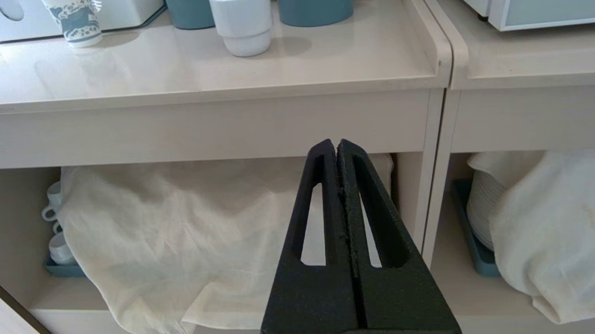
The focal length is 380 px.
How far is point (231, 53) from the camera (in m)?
0.505
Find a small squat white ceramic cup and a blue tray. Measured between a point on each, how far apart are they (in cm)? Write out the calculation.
Small squat white ceramic cup: at (241, 1), depth ~ 43.9 cm
Blue tray: at (481, 254), depth ~ 75.6 cm
Offset across the image ~ 57.0 cm
Depth offset = 75.6 - 43.9 = 31.7 cm
Straight-line distance = sqrt(offset across the image**2 + depth offset**2) = sqrt(57.0**2 + 31.7**2) = 65.2 cm
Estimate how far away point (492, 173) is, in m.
0.670
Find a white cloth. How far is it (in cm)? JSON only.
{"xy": [174, 225], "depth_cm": 73.6}
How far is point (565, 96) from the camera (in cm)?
39.6
